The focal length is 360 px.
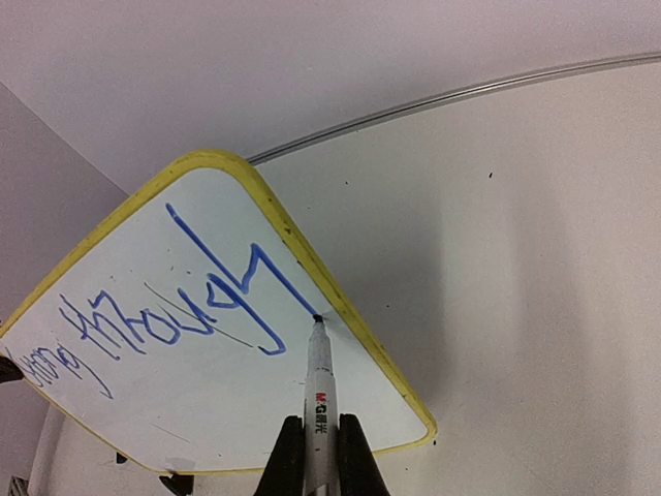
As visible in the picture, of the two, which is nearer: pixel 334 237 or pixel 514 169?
pixel 514 169

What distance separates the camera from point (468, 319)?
0.245 meters

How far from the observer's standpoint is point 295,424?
0.277 feet

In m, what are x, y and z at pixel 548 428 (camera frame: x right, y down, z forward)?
(0.141, 0.112, 0.172)

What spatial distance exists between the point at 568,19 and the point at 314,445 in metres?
0.498

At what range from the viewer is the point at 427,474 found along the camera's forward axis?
19.7 centimetres

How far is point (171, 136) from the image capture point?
2.048ft

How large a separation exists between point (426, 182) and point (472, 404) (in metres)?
0.216

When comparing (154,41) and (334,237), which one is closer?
(334,237)

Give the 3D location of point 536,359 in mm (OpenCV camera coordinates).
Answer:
(143, 73, 201)

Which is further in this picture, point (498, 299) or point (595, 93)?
point (595, 93)

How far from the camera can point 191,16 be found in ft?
1.333

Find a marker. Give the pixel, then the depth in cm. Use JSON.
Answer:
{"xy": [319, 381], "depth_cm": 10.2}

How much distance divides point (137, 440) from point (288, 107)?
490 mm

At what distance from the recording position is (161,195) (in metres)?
0.114

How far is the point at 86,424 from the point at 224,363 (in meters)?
0.214

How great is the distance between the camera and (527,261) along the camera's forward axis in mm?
240

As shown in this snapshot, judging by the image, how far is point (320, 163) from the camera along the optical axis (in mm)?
459
